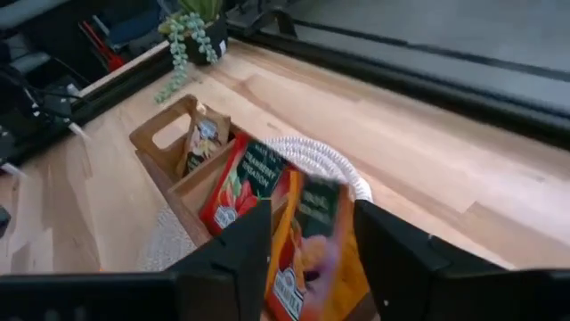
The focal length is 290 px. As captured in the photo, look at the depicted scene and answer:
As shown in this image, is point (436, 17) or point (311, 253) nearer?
point (311, 253)

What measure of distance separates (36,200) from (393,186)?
442mm

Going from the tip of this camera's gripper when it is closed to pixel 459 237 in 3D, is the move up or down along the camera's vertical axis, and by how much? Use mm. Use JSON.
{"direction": "down", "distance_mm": 29}

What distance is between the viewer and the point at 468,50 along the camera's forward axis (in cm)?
168.8

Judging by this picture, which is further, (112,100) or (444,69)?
(444,69)

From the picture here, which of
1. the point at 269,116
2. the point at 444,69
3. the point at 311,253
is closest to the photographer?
the point at 311,253

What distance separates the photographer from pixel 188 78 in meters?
0.478

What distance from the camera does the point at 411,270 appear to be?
0.066 metres

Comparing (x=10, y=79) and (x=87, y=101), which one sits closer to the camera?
(x=10, y=79)

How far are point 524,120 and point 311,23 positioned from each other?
276.0 centimetres

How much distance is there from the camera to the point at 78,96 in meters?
0.508

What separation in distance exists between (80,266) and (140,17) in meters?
2.536

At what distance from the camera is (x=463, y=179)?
206 millimetres

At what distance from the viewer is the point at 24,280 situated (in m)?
0.034

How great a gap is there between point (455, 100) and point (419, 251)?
0.228 m

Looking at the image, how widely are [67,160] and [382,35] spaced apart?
218.7cm

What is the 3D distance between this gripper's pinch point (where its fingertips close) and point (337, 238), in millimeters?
40

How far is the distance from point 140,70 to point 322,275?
0.549 metres

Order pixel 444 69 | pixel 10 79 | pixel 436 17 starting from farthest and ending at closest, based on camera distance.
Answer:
pixel 436 17 > pixel 444 69 > pixel 10 79

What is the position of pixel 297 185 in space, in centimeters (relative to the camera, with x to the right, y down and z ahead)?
(0.4, 1.5, 17.5)

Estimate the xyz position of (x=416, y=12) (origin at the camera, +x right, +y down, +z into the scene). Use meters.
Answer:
(0.960, -1.140, 2.188)

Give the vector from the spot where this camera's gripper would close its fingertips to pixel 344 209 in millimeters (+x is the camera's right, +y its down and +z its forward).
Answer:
(17, 6, 41)

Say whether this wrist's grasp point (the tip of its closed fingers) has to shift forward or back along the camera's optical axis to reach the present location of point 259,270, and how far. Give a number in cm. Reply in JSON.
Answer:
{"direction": "back", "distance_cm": 2.8}

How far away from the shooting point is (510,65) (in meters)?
1.491

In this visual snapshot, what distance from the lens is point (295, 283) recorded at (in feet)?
0.478

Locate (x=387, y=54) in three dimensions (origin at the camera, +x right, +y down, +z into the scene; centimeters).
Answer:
(64.8, -71.5, 192.2)

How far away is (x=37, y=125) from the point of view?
45.4 centimetres
